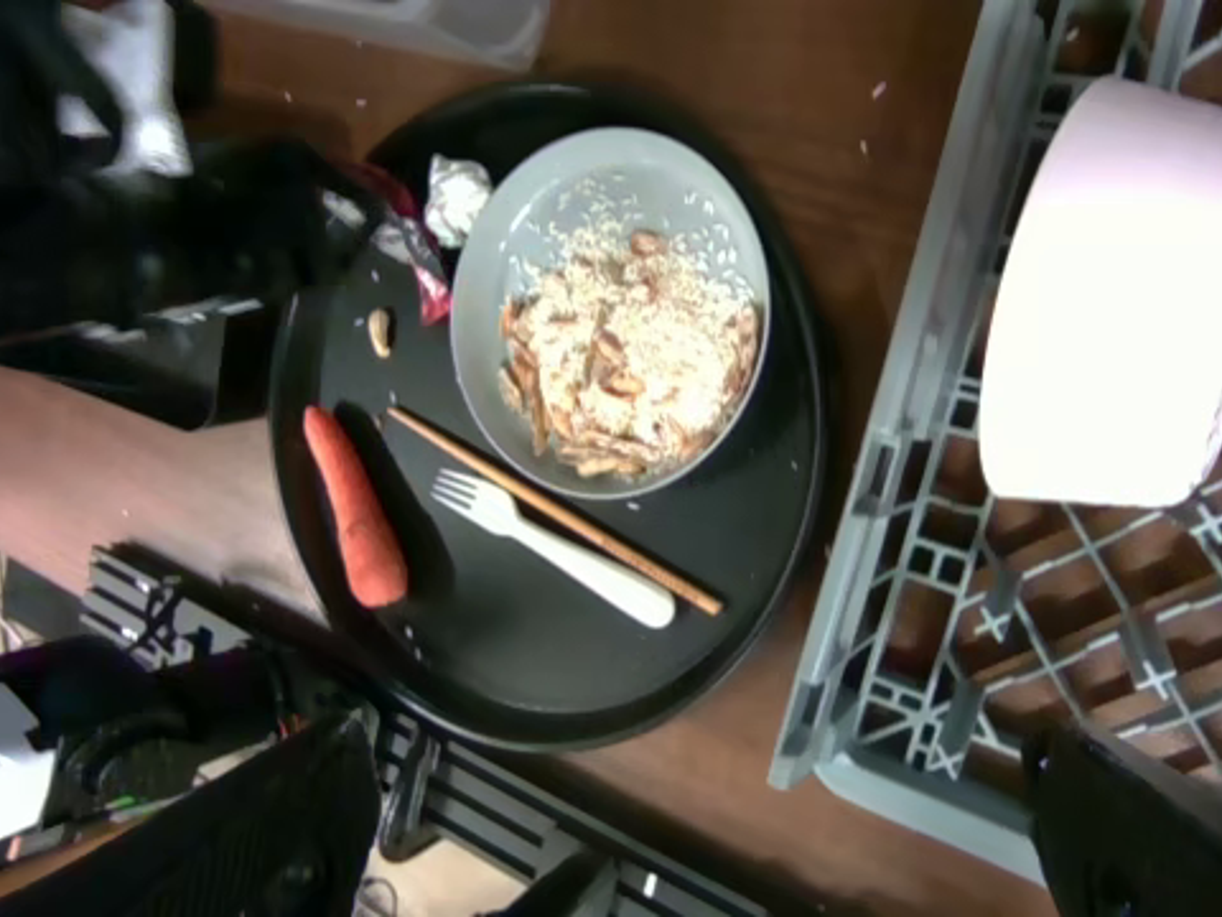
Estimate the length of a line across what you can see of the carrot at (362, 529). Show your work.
Real span ≈ 12.3 cm
Edges: (329, 416), (385, 604)
Apparent span = √((385 − 329)² + (604 − 416)²) = 196 px
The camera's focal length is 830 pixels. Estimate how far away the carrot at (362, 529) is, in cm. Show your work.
Depth = focal length × real span ÷ apparent span = 830 × 12.3 ÷ 196 = 52.1 cm
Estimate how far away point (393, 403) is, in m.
0.51
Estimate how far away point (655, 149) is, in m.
0.41
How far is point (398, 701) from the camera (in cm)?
49.3
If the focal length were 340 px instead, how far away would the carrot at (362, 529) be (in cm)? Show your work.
Depth = focal length × real span ÷ apparent span = 340 × 12.3 ÷ 196 = 21.3 cm
